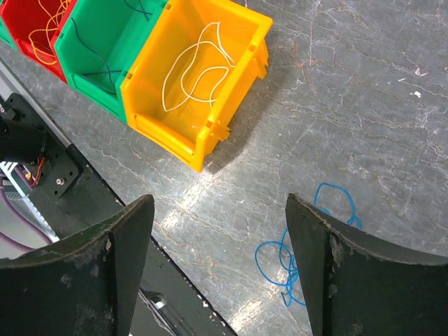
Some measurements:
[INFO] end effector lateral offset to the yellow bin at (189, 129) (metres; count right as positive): -0.04
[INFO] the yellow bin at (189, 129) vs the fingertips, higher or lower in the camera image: higher
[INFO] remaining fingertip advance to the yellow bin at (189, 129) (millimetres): 193
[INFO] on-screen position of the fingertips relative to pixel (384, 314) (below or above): above
